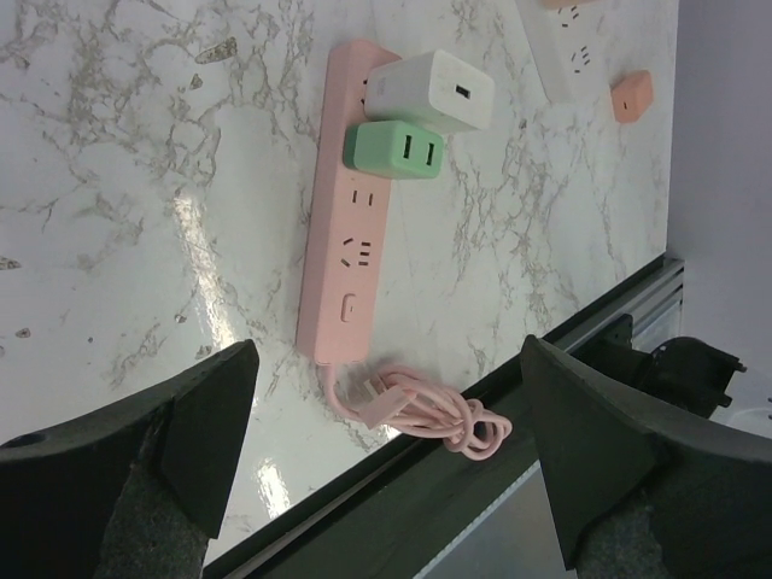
What's the remaining forward stroke to the green plug at (395, 150)? Report lengths in cm. Answer: 13.9 centimeters
How much reach is still needed along the approach axis to get level with the white adapter at (436, 91)? Report lengths in cm. Answer: 16.0 centimeters
What's the horizontal offset of the white adapter at (436, 91) from the tool tip in this view? Report lengths in cm. Answer: 2.5 centimeters right
In this image, is the pink power strip at (350, 205) less than 7 centimeters from the tips of the fingers? (yes/no) Answer: No
